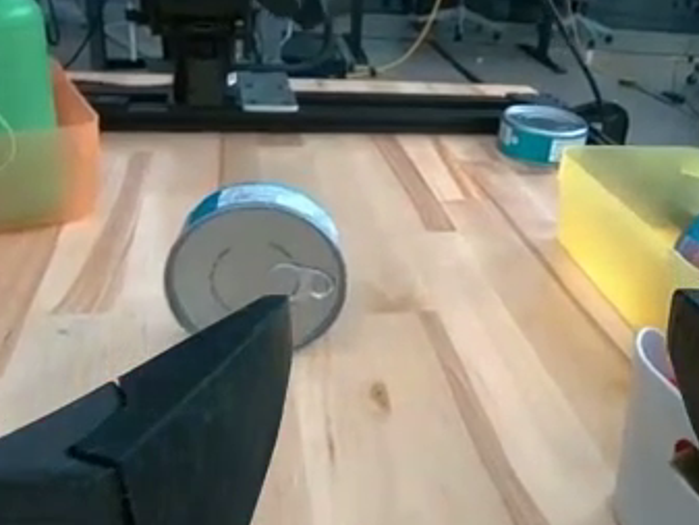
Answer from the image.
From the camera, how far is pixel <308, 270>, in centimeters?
33.5 cm
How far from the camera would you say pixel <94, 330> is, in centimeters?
37.3 cm
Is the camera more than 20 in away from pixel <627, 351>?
No
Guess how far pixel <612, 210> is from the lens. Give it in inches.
15.6 in
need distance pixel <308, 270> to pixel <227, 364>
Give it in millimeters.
251 mm
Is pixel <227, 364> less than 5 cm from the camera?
No
